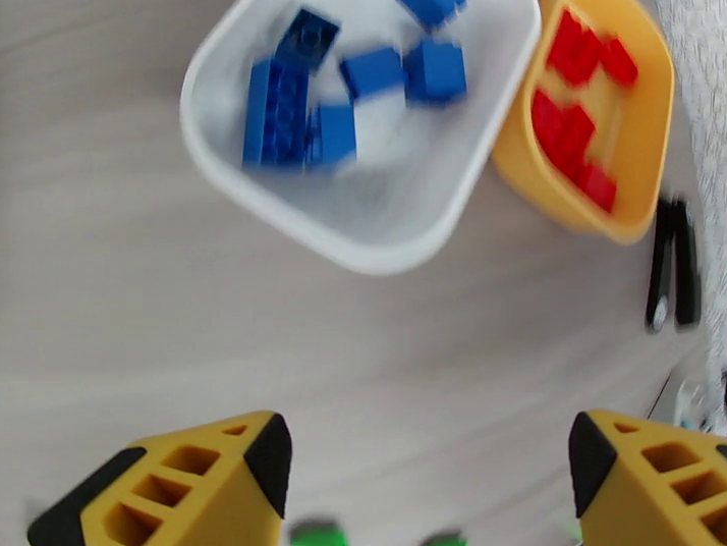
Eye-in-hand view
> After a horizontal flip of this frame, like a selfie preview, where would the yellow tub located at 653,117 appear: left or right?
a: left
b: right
a
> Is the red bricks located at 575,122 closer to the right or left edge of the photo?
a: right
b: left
a
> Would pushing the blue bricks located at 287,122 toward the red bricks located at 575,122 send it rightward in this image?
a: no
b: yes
b
